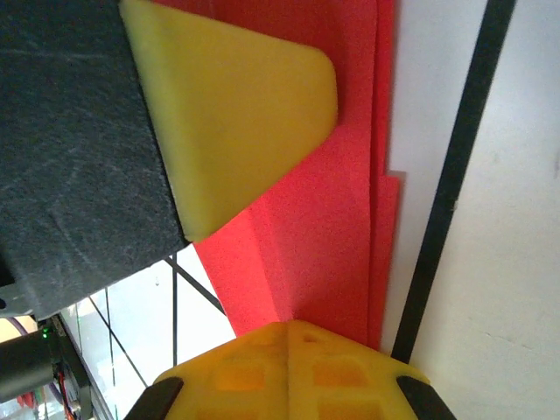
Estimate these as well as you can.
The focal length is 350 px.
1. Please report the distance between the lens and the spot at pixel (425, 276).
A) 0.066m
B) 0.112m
A
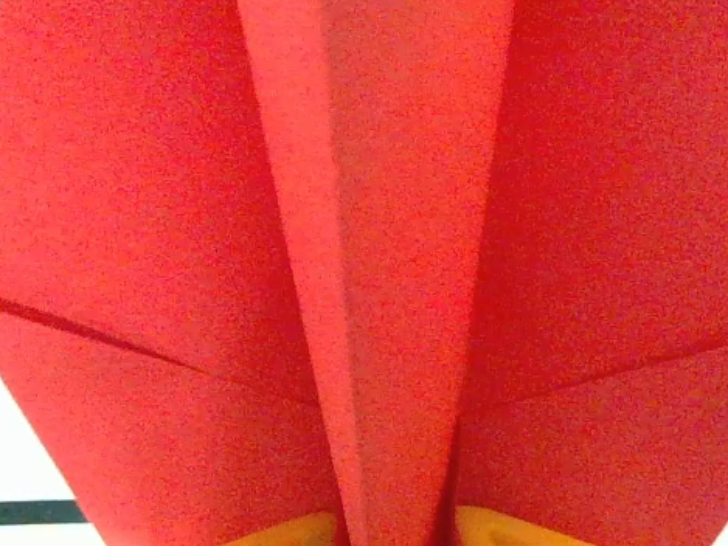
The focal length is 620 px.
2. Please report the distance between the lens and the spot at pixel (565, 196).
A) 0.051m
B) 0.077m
B
